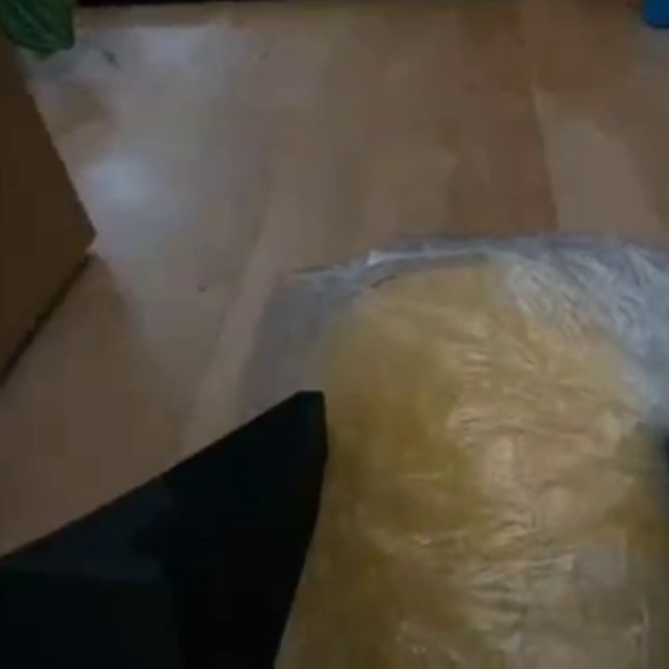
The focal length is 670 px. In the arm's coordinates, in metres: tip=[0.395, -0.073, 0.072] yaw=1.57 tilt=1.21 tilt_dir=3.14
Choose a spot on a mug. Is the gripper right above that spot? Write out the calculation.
Mug: at (489, 466)
Spot straight below the gripper: (496, 422)
Error right in the image ≈ -0.001 m
Error up in the image ≈ -0.011 m
Image right, in the arm's axes = (cos(yaw), sin(yaw)) = (cos(1.57), sin(1.57)) = (0.001, 1.000)
Image up, in the arm's axes = (-sin(yaw), cos(yaw)) = (-1.000, 0.001)
Move = error right * image right + error up * image up = -0.001 * (0.001, 1.000) + (-0.011) * (-1.000, 0.001) = (0.011, -0.001) m
New position = tip + move = (0.395, -0.073) + (0.011, -0.001) = (0.406, -0.074) m
Distance to move = sqrt(0.011^2 + (-0.001)^2) = 0.011 m
Lined up (within 0.02 m)? 0.011 < 0.02, so yes
